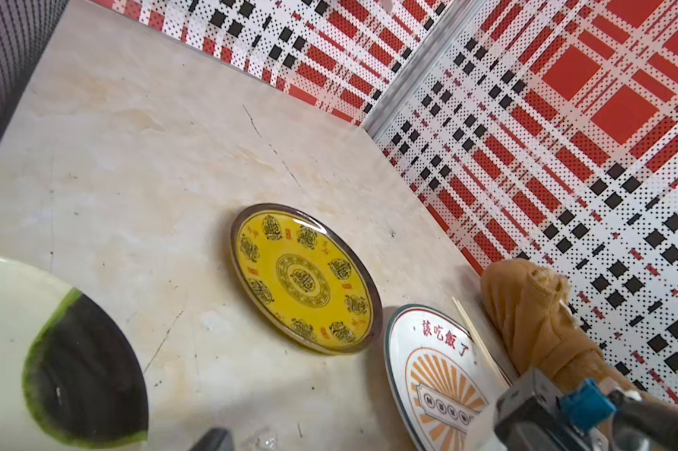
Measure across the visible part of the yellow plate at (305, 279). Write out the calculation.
True size ≈ 14.5 cm
Opposite edges: (240, 214), (368, 342)
Size in pixels = √((368 − 240)² + (342 − 214)²) = 181 px
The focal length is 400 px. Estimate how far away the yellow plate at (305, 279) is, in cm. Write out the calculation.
Depth = focal length × true size ÷ size in pixels = 400 × 14.5 ÷ 181 = 32.0 cm
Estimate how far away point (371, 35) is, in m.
0.760
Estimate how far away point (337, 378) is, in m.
0.297
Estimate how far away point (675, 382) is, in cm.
59.3
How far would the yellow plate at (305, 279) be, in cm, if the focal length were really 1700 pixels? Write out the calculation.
Depth = focal length × true size ÷ size in pixels = 1700 × 14.5 ÷ 181 = 136.2 cm
